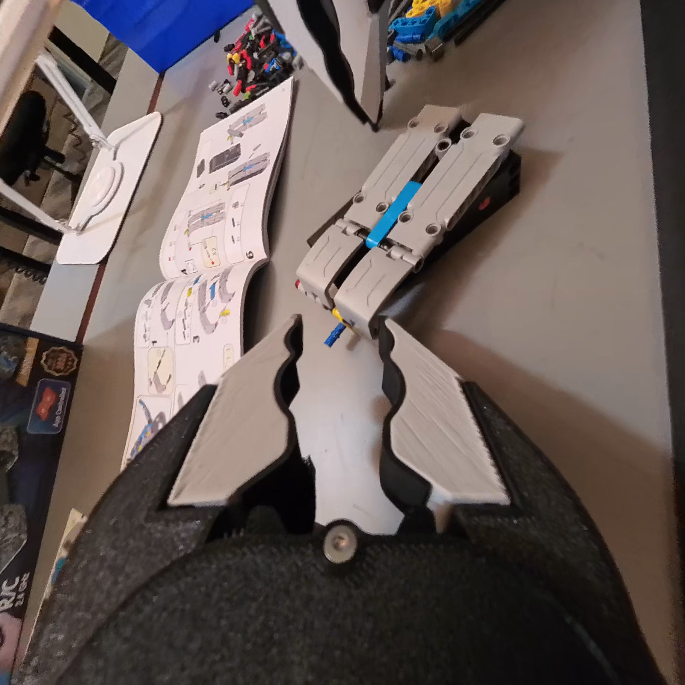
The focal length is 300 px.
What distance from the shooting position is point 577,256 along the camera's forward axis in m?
0.138

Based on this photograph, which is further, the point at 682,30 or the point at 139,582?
the point at 682,30

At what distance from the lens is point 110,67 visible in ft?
9.261

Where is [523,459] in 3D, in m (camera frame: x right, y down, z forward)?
(0.042, 0.027, 0.069)

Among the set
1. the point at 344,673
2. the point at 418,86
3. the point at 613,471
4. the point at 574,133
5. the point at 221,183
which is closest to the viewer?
the point at 344,673

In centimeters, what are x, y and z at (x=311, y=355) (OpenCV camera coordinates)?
(-2.0, 0.9, 19.5)

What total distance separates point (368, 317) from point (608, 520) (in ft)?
0.390

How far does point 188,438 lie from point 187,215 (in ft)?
0.922

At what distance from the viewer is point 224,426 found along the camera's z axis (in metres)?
0.078

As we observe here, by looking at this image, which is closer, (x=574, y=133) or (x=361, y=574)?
(x=361, y=574)

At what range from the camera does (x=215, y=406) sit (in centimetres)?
8.4

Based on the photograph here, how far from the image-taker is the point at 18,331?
0.975 ft

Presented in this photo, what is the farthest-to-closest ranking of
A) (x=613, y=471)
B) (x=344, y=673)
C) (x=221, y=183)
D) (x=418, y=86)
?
(x=221, y=183), (x=418, y=86), (x=613, y=471), (x=344, y=673)

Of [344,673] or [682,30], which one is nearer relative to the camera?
[344,673]

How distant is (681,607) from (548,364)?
0.087m

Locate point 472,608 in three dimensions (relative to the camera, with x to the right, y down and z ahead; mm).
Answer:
(19, 39, 43)

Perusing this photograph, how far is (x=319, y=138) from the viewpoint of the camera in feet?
0.814

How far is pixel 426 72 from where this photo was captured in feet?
0.695

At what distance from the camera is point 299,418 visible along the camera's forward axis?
7.32 inches

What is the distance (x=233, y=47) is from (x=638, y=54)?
0.399m

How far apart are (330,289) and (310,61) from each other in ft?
0.467

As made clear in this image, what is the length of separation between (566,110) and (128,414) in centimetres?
37.6

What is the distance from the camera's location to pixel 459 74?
0.197 m
